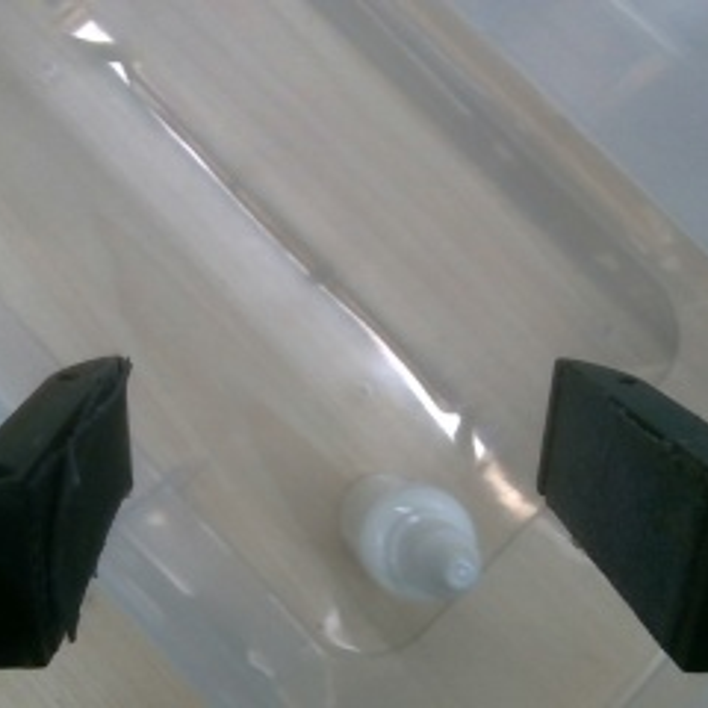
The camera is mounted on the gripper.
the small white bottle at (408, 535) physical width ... 5.1 cm
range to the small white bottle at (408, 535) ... 22.0 cm
